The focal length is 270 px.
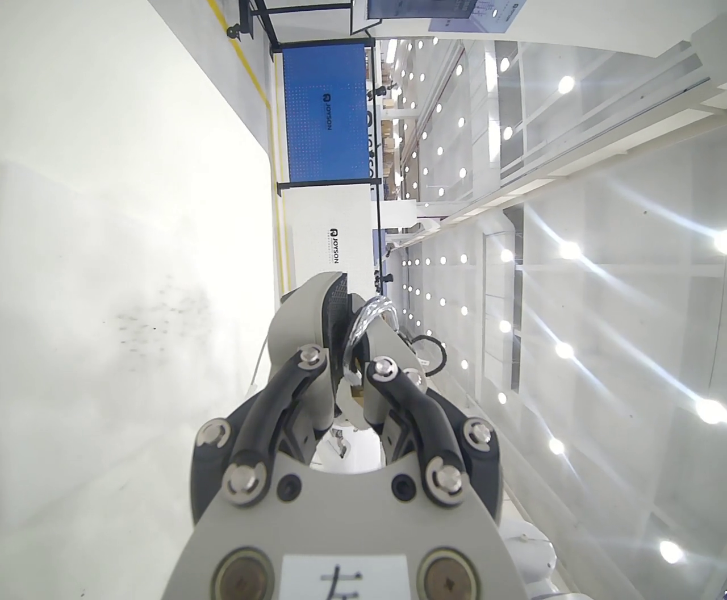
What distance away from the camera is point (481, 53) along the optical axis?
5.83 m

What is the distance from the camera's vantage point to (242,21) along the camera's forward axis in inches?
70.57

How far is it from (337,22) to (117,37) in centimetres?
347.8

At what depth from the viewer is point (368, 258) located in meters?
3.17

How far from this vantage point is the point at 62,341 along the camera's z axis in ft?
0.54

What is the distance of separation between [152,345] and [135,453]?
0.309 feet

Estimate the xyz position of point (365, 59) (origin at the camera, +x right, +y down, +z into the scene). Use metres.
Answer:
(0.133, -2.617, 2.827)

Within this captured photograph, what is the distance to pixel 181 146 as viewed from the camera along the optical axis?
28.9 cm

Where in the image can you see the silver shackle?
(371, 309)

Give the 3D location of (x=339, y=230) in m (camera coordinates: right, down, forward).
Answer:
(-0.151, -0.801, 3.131)

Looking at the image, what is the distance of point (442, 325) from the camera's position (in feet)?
28.67

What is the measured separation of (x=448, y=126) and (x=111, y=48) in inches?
351.60

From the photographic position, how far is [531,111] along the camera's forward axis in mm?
5694

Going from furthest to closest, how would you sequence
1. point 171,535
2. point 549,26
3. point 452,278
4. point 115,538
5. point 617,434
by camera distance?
point 452,278 > point 617,434 > point 549,26 > point 171,535 > point 115,538

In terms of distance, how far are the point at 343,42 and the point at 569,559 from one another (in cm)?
859.8

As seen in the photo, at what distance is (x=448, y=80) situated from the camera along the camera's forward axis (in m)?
6.91

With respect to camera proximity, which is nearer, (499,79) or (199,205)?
(199,205)

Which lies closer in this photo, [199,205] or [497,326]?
[199,205]
